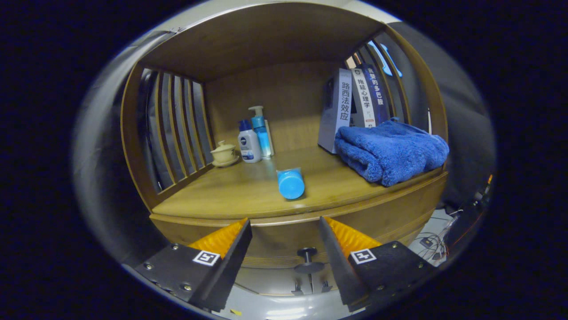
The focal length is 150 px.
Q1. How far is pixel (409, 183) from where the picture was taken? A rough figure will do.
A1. That's 6in.

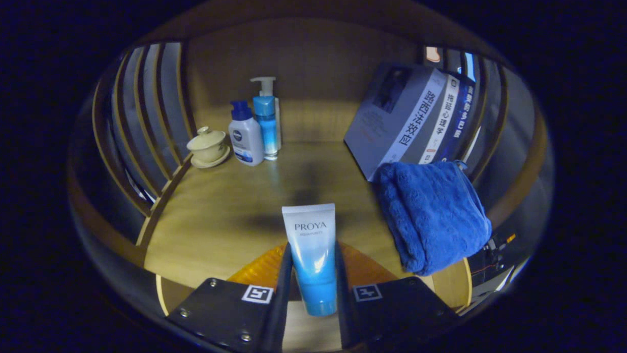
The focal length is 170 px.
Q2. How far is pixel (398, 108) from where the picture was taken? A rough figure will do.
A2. That's 8in.

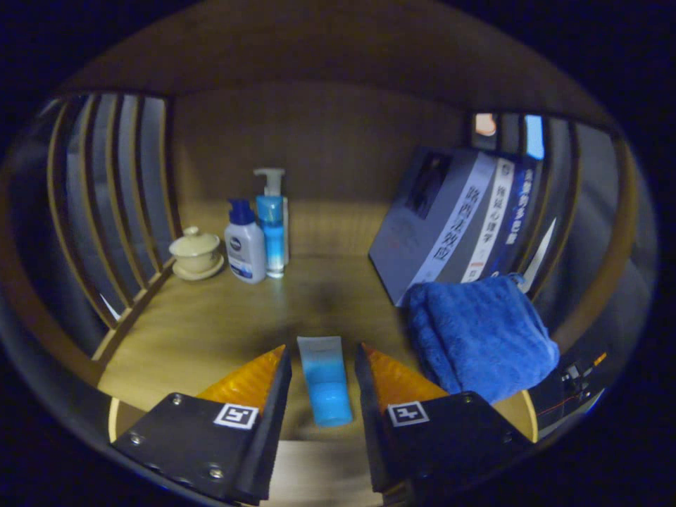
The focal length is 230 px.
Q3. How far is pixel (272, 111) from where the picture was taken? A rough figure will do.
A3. That's 11in.

